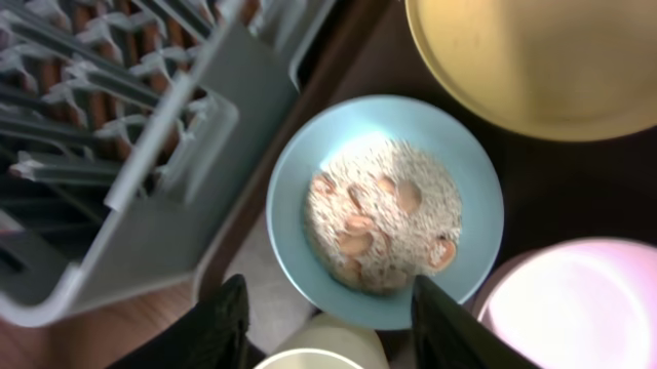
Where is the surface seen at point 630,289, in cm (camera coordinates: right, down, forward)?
(16.7, 5.9, 18.1)

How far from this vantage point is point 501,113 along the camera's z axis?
0.20 meters

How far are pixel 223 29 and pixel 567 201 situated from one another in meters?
0.21

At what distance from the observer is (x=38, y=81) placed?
0.25m

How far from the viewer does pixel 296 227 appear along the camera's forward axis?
20.3cm

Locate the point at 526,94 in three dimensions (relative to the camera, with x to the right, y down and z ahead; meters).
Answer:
(0.125, -0.055, 0.206)

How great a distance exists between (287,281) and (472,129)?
157 mm

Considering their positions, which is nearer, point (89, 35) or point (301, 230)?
point (301, 230)

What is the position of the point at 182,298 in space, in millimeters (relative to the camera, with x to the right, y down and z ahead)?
(-104, 84, 241)

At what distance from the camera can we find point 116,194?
14.0 centimetres

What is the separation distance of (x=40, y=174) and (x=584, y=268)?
0.29m

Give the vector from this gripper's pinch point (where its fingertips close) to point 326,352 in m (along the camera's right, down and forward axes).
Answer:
(0.001, 0.036, 0.044)

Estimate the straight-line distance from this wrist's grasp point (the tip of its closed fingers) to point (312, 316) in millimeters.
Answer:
137

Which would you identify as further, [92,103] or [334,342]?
[92,103]

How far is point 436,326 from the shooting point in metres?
0.07

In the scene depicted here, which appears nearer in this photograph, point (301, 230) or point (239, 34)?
point (239, 34)

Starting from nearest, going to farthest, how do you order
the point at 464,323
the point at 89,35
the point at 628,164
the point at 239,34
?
1. the point at 464,323
2. the point at 239,34
3. the point at 628,164
4. the point at 89,35

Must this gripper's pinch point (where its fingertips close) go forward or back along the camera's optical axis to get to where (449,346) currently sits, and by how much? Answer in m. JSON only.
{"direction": "back", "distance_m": 0.030}

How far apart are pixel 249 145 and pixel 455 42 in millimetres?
146

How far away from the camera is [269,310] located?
227 millimetres

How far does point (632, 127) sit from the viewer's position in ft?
0.58

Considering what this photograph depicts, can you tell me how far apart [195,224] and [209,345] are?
14.6 centimetres

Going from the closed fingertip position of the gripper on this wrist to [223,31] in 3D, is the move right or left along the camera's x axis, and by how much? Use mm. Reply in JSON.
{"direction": "left", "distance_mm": 42}

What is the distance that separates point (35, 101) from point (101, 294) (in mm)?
177

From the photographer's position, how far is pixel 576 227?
199mm

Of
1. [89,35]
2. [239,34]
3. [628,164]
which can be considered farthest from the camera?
[89,35]

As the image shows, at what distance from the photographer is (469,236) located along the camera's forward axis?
0.19 m
